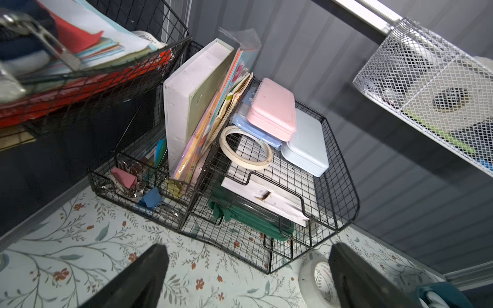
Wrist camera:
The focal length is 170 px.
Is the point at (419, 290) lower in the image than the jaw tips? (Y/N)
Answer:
Y
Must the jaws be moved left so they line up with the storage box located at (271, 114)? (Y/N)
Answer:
N
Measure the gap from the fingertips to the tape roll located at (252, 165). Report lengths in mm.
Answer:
approximately 166 mm
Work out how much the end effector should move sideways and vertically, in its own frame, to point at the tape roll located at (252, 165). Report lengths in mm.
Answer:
right: 10 mm, down: 43 mm
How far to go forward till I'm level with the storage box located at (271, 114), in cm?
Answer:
approximately 21.6 cm
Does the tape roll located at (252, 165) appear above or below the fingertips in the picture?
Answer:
above
